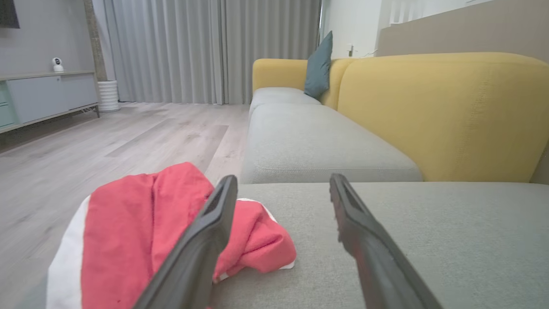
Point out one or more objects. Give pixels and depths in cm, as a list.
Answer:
- red garment [131,233]: 26.5 cm

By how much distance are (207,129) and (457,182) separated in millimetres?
2105

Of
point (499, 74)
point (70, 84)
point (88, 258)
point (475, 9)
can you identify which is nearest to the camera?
point (88, 258)

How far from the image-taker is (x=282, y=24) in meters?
3.429

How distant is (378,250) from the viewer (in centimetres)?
6.6

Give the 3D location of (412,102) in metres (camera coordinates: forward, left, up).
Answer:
(0.835, -0.495, 0.189)

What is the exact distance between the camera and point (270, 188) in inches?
19.15

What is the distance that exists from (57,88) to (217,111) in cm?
157.9

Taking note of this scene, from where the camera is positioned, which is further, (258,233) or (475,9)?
(475,9)

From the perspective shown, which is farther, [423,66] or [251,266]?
[423,66]

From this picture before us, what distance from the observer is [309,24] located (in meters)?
3.443

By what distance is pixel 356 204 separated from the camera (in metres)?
0.085

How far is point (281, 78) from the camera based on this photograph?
2806 millimetres

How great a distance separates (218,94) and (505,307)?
374.4cm

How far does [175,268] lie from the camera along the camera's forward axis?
0.210ft

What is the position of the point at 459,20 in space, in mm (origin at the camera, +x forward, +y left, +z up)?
(1003, -817, 594)

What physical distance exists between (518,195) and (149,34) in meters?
4.106

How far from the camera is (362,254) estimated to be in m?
0.070
